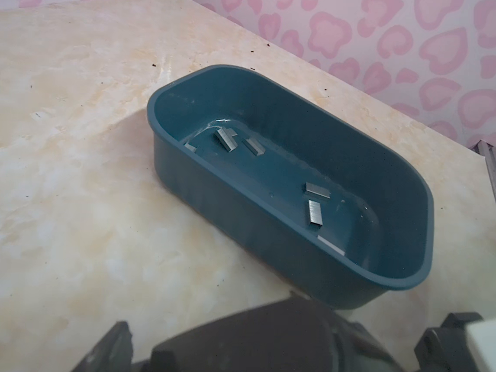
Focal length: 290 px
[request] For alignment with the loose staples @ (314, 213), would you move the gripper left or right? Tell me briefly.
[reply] The loose staples @ (314, 213)? right.
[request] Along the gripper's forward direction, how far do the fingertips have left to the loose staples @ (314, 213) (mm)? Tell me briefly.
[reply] 177 mm from the fingertips.
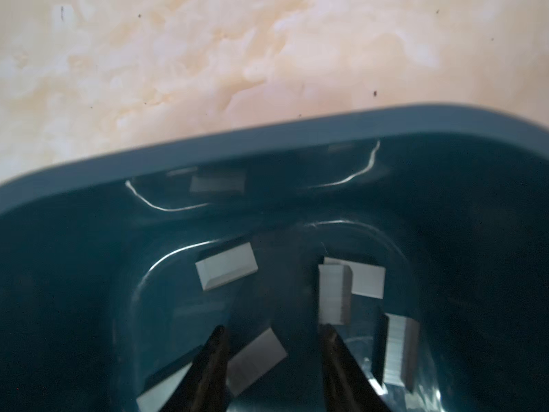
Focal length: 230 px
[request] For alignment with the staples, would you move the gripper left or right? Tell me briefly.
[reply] The staples? left.
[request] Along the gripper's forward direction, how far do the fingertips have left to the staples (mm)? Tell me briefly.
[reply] 19 mm from the fingertips.
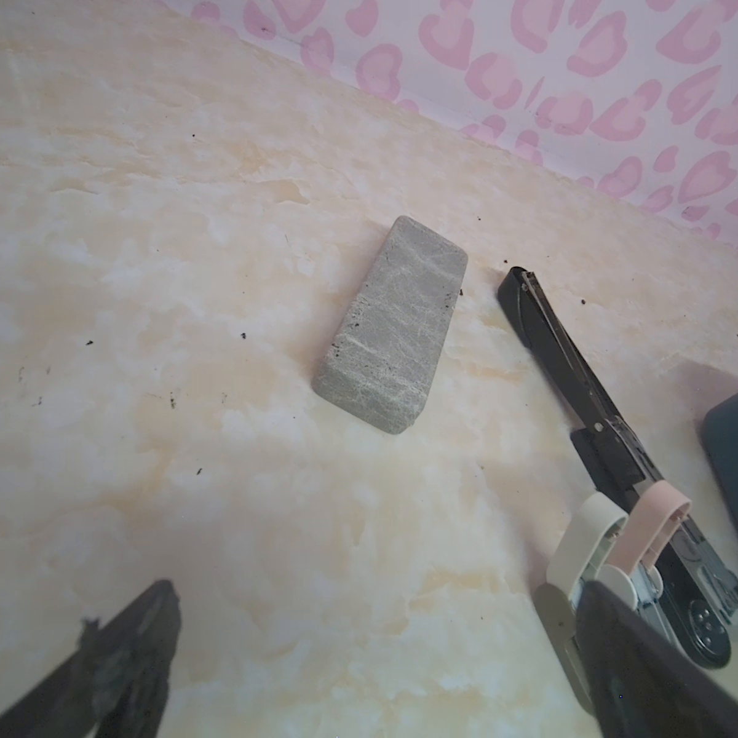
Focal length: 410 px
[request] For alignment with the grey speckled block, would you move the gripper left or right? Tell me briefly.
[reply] The grey speckled block? right.
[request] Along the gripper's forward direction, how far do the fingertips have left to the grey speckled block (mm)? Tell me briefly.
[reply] 179 mm from the fingertips.
